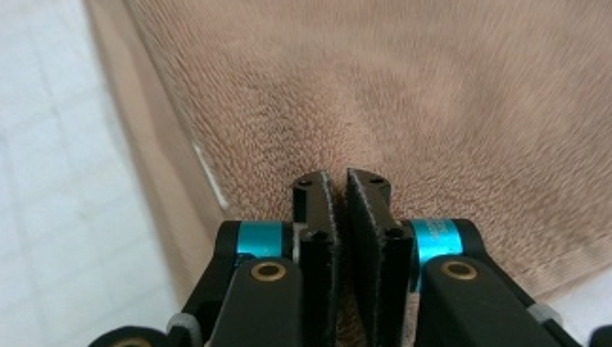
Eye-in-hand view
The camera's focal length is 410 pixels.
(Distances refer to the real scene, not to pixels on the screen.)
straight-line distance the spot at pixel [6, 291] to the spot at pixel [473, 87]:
178 mm
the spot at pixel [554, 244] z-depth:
105 mm
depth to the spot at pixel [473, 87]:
152 mm
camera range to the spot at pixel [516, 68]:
156 mm
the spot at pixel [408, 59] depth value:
165 mm
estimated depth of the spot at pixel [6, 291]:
133 mm
